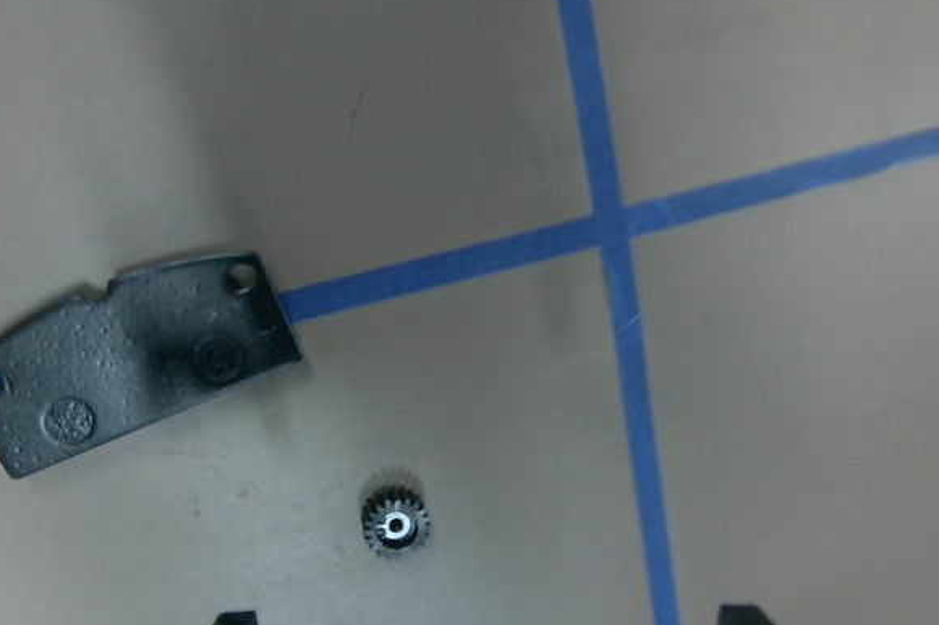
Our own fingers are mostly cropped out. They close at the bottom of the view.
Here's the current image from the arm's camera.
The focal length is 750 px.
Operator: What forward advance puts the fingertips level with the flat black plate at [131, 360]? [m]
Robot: approximately 0.060 metres
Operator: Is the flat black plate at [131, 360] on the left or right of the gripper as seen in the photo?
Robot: left
